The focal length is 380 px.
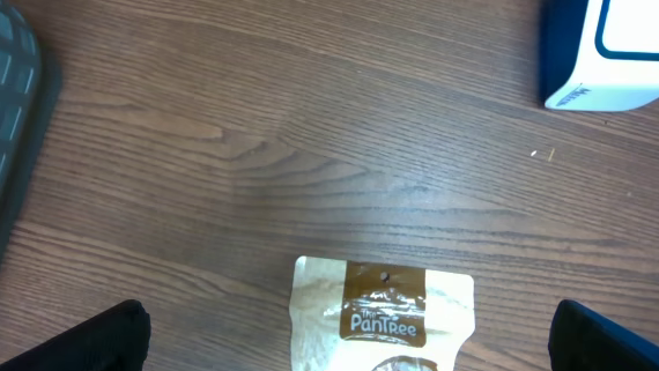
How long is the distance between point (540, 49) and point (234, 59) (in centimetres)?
28.1

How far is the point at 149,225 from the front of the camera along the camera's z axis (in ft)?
1.088

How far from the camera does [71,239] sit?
0.331 metres

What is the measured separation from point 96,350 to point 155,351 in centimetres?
29.1

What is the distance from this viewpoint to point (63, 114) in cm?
33.9

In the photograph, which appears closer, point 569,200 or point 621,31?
point 621,31

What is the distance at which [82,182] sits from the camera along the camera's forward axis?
0.335 m

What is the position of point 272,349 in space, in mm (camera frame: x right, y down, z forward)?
(-49, 142, 324)

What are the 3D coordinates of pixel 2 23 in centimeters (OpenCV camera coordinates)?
(-23.8, -11.8, 28.4)

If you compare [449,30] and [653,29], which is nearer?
[653,29]

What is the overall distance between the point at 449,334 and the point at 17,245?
380mm

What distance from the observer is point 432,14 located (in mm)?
342

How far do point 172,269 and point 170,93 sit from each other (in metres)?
0.156

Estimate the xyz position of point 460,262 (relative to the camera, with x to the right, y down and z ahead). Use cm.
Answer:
(11.6, 6.9, 32.7)

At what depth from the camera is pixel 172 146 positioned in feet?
1.104

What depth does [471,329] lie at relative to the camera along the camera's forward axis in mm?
319

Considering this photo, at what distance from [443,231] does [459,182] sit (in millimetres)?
47

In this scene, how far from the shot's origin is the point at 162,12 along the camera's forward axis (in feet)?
1.134

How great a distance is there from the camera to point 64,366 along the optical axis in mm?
67

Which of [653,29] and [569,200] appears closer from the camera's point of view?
[653,29]
